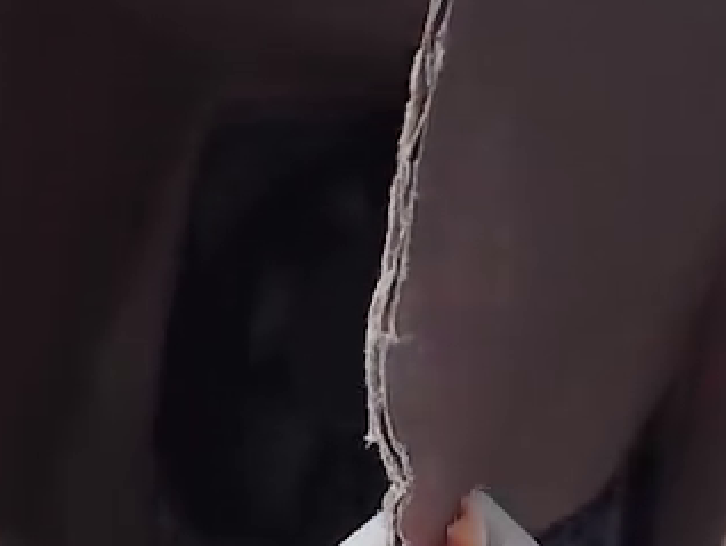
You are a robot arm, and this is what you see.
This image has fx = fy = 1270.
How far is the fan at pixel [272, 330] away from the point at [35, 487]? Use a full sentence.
A straight line from the fan at pixel [272, 330] to the point at [35, 487] would be 67 mm long.
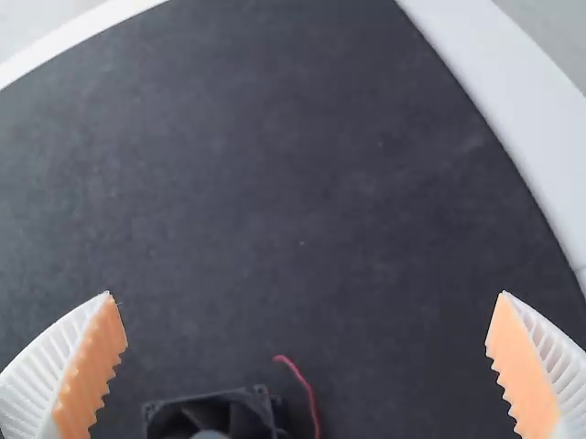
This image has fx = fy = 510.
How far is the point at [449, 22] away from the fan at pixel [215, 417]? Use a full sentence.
A straight line from the point at [449, 22] to the fan at pixel [215, 417] would be 500 mm long.
